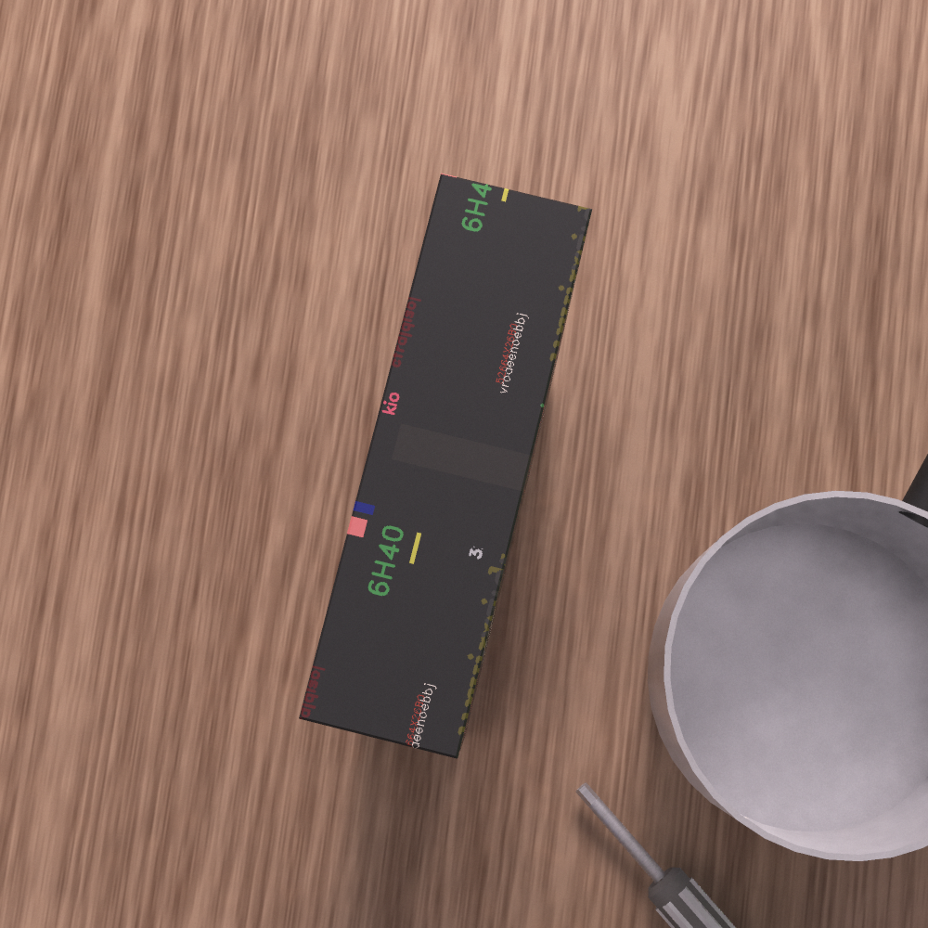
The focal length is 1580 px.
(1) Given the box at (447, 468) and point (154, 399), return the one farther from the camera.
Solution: Point (154, 399).
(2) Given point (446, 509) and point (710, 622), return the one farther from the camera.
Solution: Point (710, 622).
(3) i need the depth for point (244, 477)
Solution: 84.1 centimeters.
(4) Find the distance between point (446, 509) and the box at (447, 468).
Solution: 1.4 centimeters.
